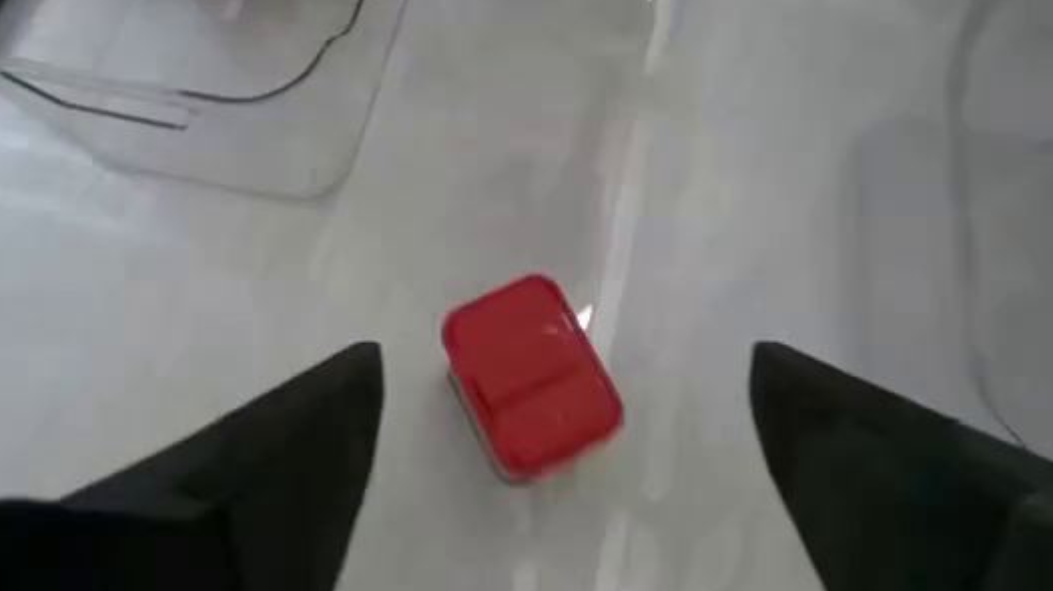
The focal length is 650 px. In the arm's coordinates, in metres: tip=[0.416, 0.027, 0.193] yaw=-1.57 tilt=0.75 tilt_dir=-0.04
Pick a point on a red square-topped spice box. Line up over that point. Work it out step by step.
Red square-topped spice box: pixel (530, 377)
Spot straight below the gripper: (532, 456)
Offset right in the picture ≈ -0.001 m
Offset up in the picture ≈ 0.026 m
Picture right, in the arm's axes = (cos(yaw), sin(yaw)) = (cos(-1.57), sin(-1.57)) = (0.001, -1.000)
Picture up, in the arm's axes = (-sin(yaw), cos(yaw)) = (1.000, 0.001)
Move = offset right * picture right + offset up * picture up = -0.001 * (0.001, -1.000) + 0.026 * (1.000, 0.001) = (0.026, 0.001) m
Target = tip + move = (0.416, 0.027) + (0.026, 0.001) = (0.442, 0.028) m
Length of the move = sqrt(0.026^2 + 0.001^2) = 0.026 m
Already lined up (within 0.02 m)? 0.026 >= 0.02, so no
